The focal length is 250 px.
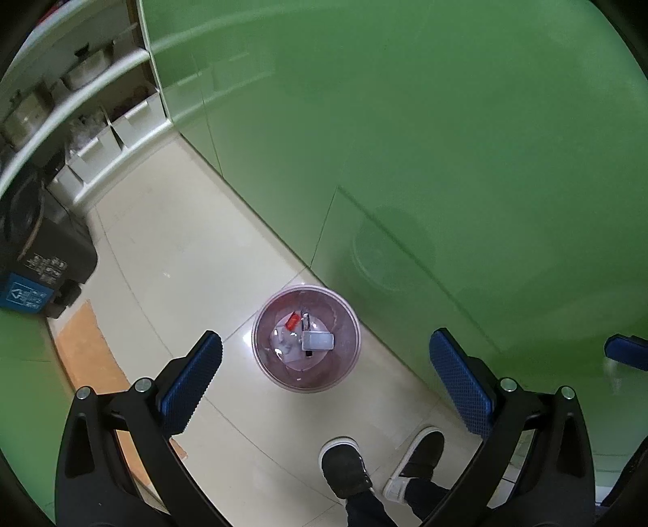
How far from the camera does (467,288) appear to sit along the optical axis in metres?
0.248

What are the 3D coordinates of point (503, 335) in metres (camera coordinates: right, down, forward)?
(0.223, 0.091, 0.241)

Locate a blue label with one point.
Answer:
(26,293)

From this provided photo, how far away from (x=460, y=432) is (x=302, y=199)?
2.820ft

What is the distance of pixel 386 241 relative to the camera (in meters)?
0.313

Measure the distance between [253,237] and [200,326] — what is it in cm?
30.3

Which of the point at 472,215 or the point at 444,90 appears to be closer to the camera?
the point at 444,90

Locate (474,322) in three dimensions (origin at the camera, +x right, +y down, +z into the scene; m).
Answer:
(0.195, 0.076, 0.273)

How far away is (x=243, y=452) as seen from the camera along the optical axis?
510mm

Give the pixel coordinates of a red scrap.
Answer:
[293, 322]

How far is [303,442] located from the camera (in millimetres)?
547

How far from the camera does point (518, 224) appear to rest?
0.150 metres

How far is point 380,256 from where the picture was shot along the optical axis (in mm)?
350

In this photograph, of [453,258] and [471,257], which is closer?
[471,257]

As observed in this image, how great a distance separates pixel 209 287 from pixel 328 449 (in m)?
0.559

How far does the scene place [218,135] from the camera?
0.490 metres

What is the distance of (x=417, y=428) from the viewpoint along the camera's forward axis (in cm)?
59.3

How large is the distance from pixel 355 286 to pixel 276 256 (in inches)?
11.50

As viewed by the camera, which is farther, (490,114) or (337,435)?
(337,435)

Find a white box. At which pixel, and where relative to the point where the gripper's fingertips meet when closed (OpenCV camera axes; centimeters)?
[318, 341], offset (-1.3, 15.8, 46.4)

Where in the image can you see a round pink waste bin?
(267, 349)

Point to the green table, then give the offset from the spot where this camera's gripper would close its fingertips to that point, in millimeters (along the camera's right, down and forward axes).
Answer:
(446, 122), offset (89, -137, 13)
